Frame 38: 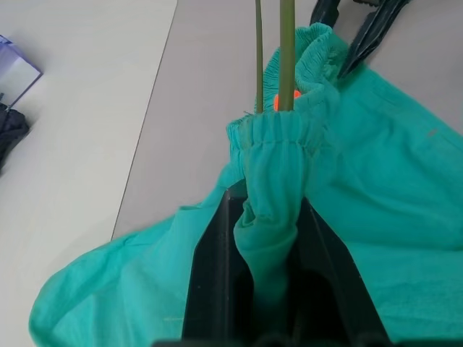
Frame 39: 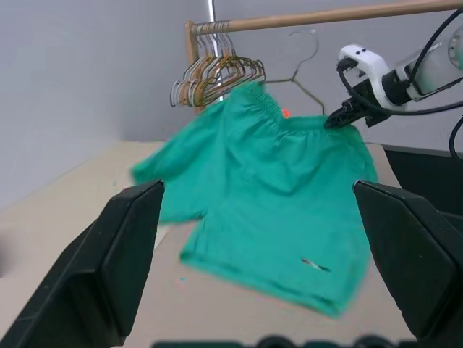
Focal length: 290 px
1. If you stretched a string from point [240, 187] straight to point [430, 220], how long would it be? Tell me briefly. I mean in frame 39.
Best guess: 41.7 cm.
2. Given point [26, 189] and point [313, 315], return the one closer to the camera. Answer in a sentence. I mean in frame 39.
Point [313, 315] is in front.
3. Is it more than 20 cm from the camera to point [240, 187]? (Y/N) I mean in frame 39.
Y
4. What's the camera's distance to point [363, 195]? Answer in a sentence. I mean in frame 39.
The camera is 10.0 cm from point [363, 195].
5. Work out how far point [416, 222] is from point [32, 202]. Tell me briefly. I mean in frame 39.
~71.9 cm
